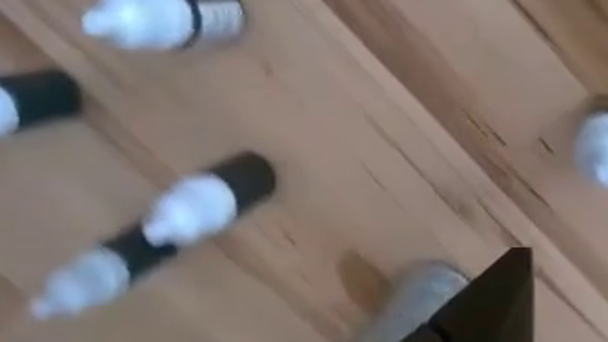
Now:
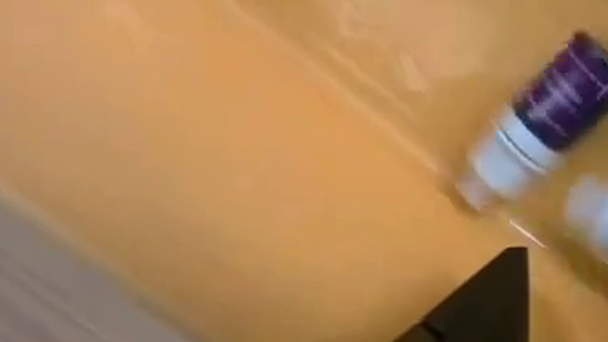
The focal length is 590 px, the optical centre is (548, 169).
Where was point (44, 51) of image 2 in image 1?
out of view
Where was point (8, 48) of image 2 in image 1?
out of view
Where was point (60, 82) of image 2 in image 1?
out of view
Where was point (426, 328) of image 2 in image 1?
on the gripper
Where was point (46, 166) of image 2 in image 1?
out of view
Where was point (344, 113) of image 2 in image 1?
out of view
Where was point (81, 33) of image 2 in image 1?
out of view
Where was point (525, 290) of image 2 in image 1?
on the gripper
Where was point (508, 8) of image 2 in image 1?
out of view
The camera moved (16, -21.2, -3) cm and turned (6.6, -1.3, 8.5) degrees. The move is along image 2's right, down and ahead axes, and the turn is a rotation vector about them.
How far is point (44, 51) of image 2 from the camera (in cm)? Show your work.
Same point in image 1: out of view, so can't triangulate
Depth ≈ 10.1 cm
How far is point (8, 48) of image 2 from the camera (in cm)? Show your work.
Same point in image 1: out of view, so can't triangulate
Depth ≈ 9.7 cm
